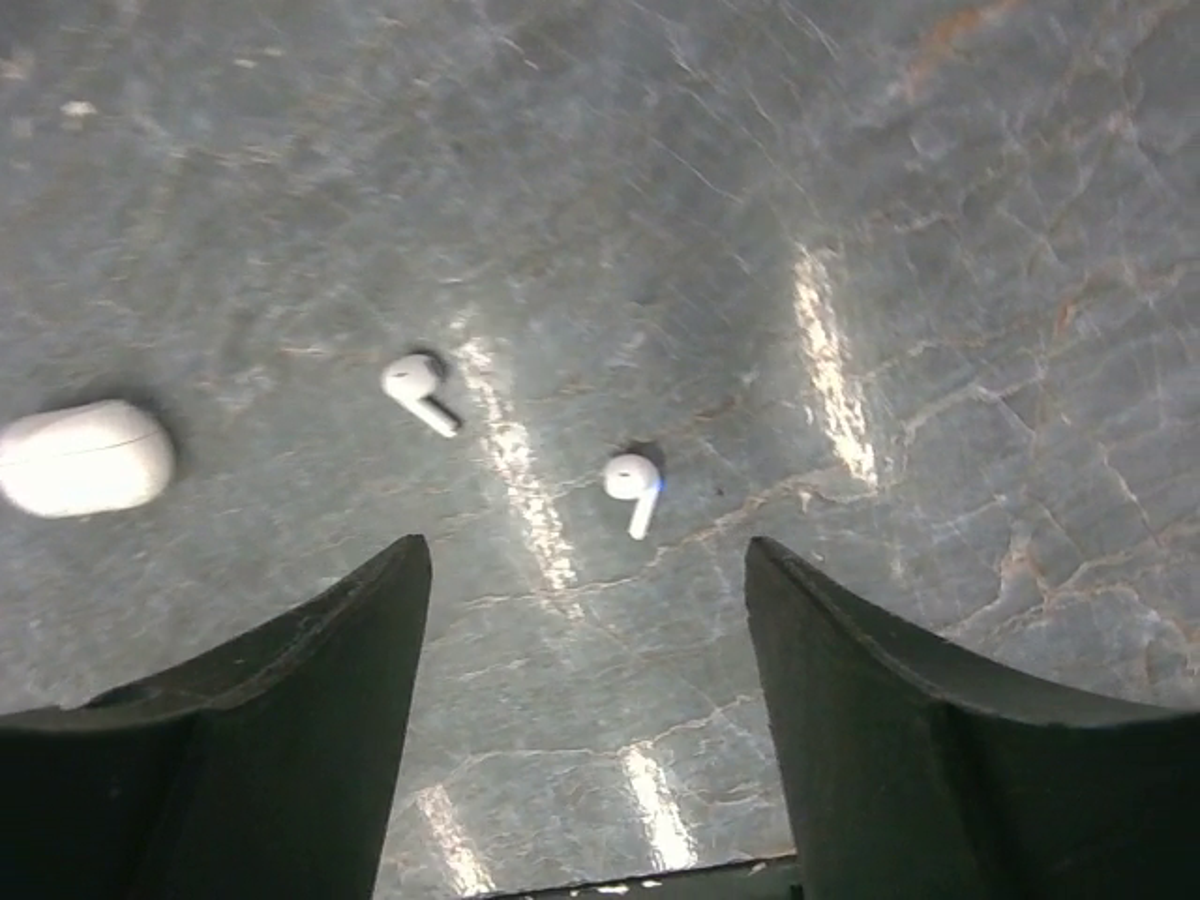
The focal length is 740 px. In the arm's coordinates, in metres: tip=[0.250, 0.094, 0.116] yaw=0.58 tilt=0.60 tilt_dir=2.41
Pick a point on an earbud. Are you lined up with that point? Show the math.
Earbud: at (630, 477)
Going straight down, the gripper lands at: (642, 424)
Error right in the picture ≈ -0.003 m
Error up in the picture ≈ -0.015 m
Picture right, in the arm's axes = (cos(yaw), sin(yaw)) = (cos(0.58), sin(0.58)) = (0.836, 0.548)
Picture up, in the arm's axes = (-sin(yaw), cos(yaw)) = (-0.548, 0.836)
Move = error right * picture right + error up * picture up = -0.003 * (0.836, 0.548) + (-0.015) * (-0.548, 0.836) = (0.006, -0.014) m
Goal = tip + move = (0.250, 0.094) + (0.006, -0.014) = (0.256, 0.080) m
Length of the move = sqrt(0.006^2 + (-0.014)^2) = 0.015 m
Lined up (within 0.02 m)? 0.015 < 0.02, so yes
